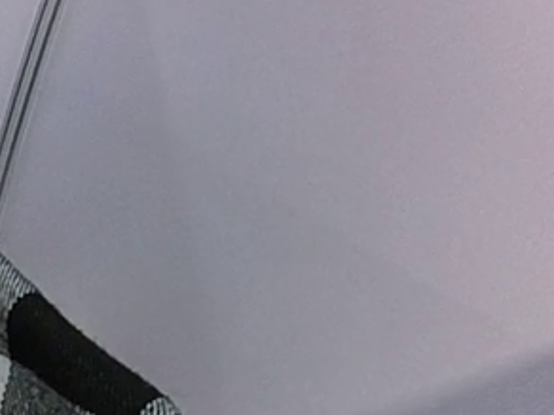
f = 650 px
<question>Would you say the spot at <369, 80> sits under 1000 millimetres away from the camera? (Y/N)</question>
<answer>Y</answer>
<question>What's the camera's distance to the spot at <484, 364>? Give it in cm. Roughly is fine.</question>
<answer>around 66 centimetres</answer>
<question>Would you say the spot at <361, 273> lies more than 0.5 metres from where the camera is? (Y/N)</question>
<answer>Y</answer>
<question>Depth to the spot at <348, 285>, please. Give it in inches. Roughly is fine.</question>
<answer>around 29 inches</answer>
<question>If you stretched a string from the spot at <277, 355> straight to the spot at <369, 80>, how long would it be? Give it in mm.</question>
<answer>around 350 millimetres</answer>
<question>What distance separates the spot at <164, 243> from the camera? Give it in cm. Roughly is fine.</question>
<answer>around 89 centimetres</answer>
